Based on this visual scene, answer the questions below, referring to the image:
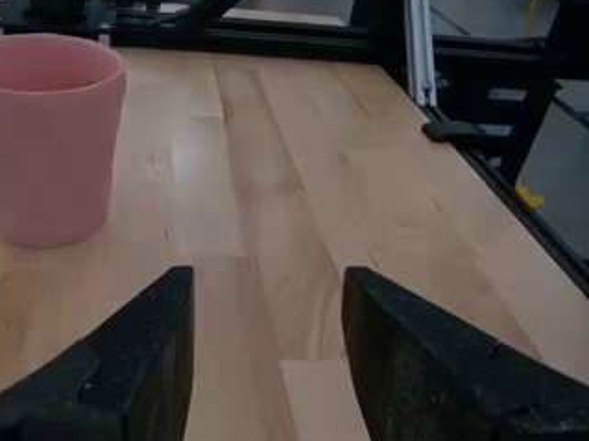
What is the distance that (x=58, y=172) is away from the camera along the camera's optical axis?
0.299m

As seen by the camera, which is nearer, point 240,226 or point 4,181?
point 4,181

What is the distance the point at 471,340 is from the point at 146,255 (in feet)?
0.919

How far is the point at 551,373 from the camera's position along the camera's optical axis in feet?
0.236

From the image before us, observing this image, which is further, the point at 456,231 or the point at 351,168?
the point at 351,168

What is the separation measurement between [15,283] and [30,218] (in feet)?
0.119

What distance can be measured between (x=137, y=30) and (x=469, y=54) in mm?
373

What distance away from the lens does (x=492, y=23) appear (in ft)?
11.801

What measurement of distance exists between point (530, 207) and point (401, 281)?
0.158 metres

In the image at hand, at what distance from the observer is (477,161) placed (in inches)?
20.31

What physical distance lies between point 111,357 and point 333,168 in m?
0.401

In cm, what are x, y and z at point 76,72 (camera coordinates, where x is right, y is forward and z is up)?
(-12.8, 33.6, 8.7)

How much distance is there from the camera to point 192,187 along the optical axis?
408 mm

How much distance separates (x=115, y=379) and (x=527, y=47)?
787 mm

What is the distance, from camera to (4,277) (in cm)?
30.0

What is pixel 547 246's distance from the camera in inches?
16.57

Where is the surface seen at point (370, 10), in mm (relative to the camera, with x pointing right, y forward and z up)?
(88, 716, 251)

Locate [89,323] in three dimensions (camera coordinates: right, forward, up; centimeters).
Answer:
(-10.1, 28.7, -5.1)

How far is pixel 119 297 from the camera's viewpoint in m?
0.305

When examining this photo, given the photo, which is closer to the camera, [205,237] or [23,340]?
[23,340]

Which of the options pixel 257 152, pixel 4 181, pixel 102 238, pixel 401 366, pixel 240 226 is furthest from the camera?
pixel 257 152

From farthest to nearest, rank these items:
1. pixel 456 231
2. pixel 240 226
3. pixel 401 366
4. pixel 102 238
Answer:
1. pixel 456 231
2. pixel 240 226
3. pixel 102 238
4. pixel 401 366

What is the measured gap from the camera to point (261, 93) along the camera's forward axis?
56.5 cm
